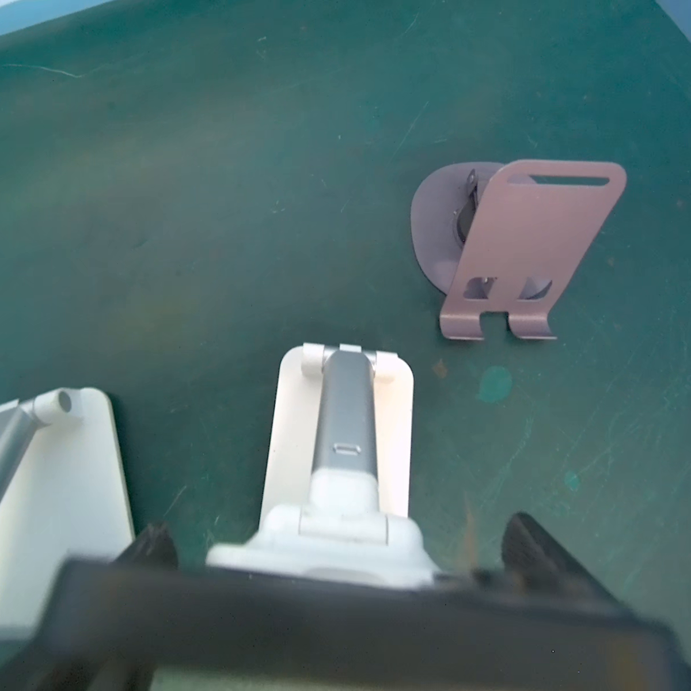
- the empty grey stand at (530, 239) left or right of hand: right
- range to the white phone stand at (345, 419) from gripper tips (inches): 2.0
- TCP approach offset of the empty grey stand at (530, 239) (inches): 4.3
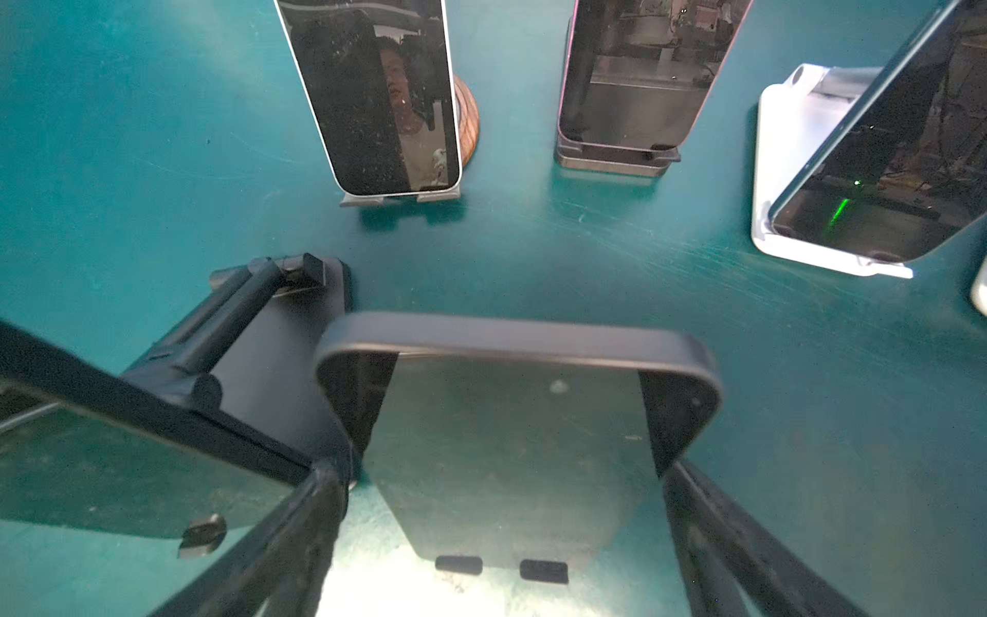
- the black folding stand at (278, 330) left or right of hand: left
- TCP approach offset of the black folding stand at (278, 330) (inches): 3.9
